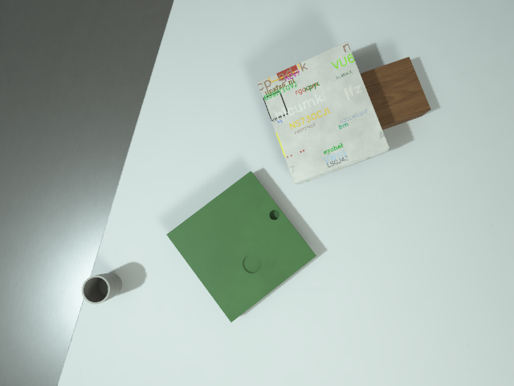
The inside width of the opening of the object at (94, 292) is 0.036 m.
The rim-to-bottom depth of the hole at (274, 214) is 0.011 m.
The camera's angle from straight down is 6 degrees.
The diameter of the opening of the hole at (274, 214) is 0.016 m.
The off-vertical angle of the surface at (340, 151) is 74 degrees.
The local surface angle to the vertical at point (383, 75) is 90 degrees.
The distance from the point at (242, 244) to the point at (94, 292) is 0.236 m.
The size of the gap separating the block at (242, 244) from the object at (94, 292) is 0.102 m.
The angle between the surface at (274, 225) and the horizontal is 0 degrees.
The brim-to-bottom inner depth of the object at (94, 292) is 0.056 m.
